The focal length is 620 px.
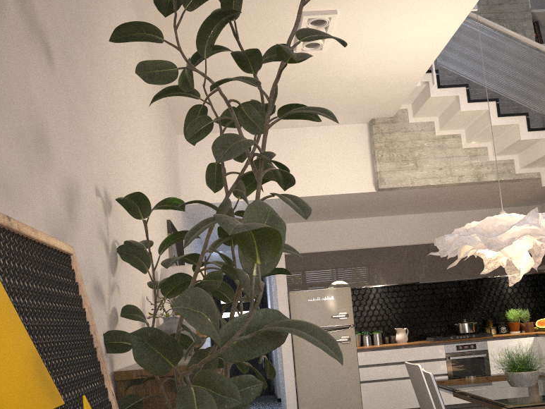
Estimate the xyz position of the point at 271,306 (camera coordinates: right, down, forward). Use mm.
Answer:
(-24, 1741, 10577)

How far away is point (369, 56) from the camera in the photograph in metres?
5.52

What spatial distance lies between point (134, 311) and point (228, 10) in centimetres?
138

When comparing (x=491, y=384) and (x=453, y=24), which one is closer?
(x=491, y=384)

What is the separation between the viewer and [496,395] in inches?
161

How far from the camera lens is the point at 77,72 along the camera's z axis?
250cm

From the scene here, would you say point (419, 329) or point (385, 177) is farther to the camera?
point (419, 329)

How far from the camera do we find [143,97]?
449cm

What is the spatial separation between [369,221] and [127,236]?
617cm

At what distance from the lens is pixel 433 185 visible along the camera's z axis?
7134mm

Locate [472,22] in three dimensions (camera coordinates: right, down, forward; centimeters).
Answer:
(206, -187, 654)

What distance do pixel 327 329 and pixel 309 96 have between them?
327cm

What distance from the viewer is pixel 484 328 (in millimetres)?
8826

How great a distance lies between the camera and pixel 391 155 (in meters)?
7.16

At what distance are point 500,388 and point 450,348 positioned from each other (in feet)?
13.0

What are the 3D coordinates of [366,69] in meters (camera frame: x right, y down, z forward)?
(0.87, -1.23, 5.82)

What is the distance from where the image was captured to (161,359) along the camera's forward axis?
159 centimetres

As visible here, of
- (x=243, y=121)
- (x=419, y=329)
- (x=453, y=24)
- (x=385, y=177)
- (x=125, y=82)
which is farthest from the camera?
(x=419, y=329)

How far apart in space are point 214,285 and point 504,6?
6.59 m

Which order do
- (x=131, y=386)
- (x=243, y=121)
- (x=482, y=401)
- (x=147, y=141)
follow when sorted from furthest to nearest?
(x=147, y=141) > (x=482, y=401) > (x=131, y=386) > (x=243, y=121)

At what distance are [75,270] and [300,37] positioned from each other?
37.9 inches

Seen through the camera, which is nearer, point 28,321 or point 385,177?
point 28,321

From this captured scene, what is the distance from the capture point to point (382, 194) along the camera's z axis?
7.45 meters
